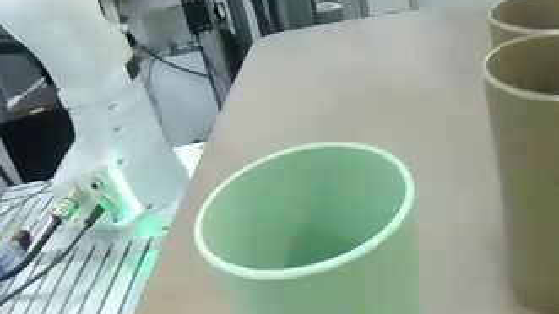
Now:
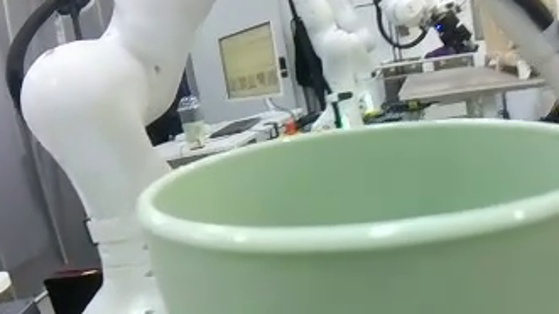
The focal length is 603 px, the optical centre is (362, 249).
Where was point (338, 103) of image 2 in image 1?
out of view
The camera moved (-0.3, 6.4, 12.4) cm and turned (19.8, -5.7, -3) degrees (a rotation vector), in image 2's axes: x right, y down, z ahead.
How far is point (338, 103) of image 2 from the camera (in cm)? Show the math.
Match in image 1: out of view, so can't triangulate
Estimated depth ≈ 224.3 cm
